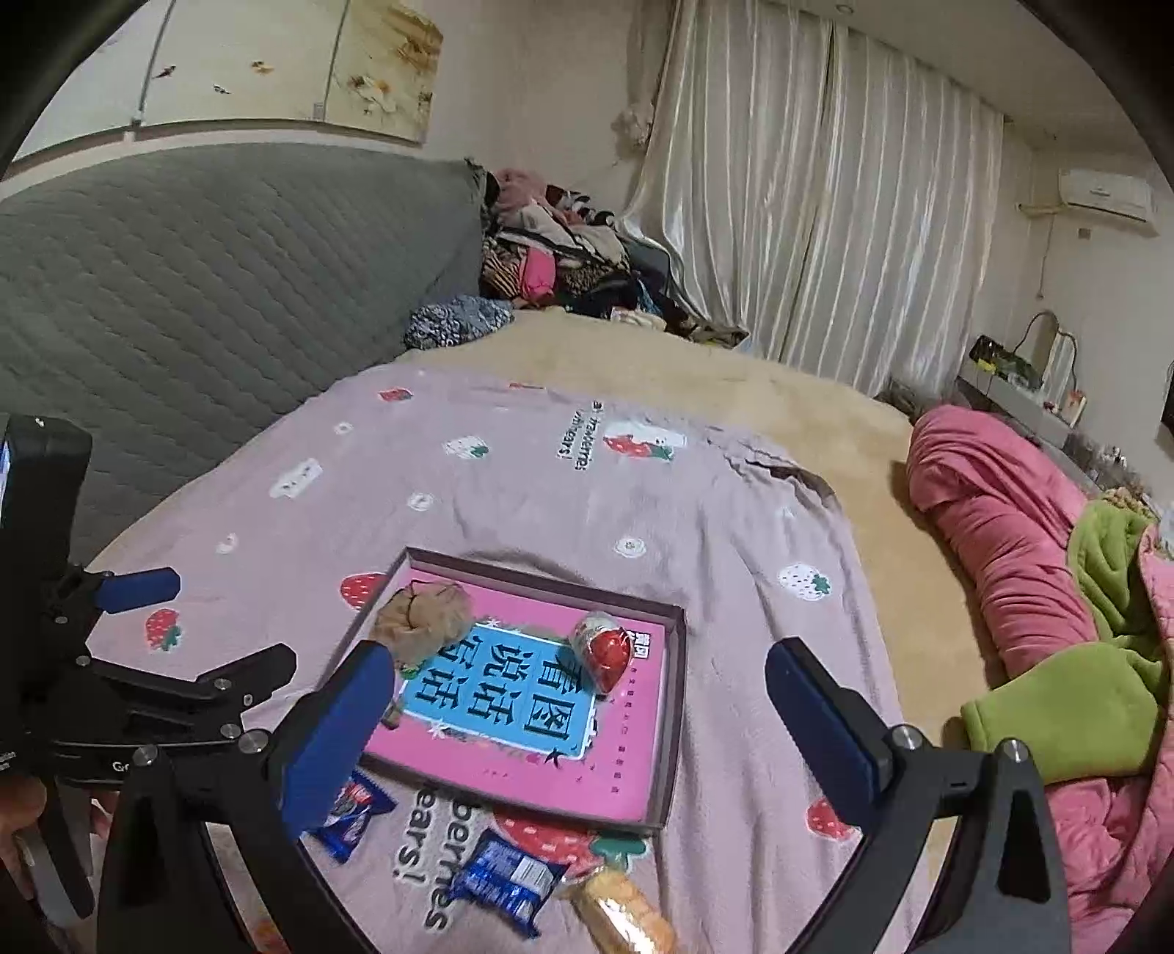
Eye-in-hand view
**Question:** is the capsule thinner than 70 mm across
A: No B: Yes
**Answer:** B

**Question:** Estimate the real-world distance between the pouch near (423, 621) and the capsule near (604, 649).
A: 164 mm B: 89 mm
**Answer:** A

